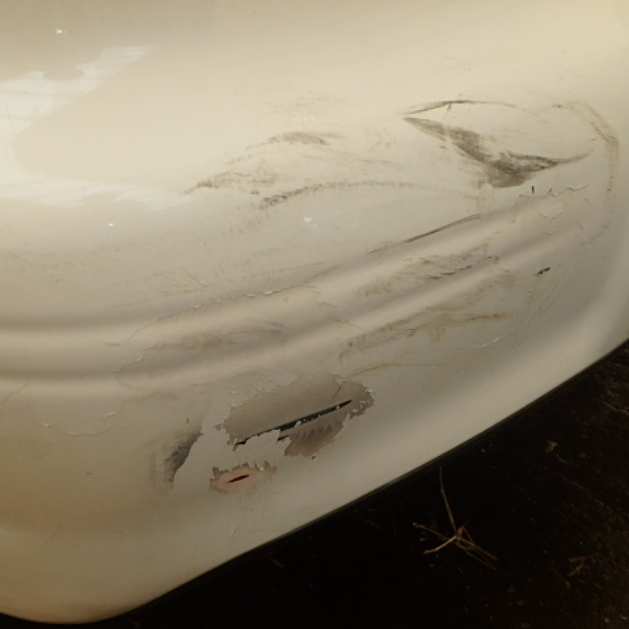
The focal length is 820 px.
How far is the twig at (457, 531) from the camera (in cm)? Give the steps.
Edges: (438, 471), (495, 567)
Physical size ≈ 12.8 cm
Apparent size = √((495 − 438)² + (567 − 471)²) = 112 px
Depth = focal length × physical size ÷ apparent size = 820 × 12.8 ÷ 112 = 93.7 cm
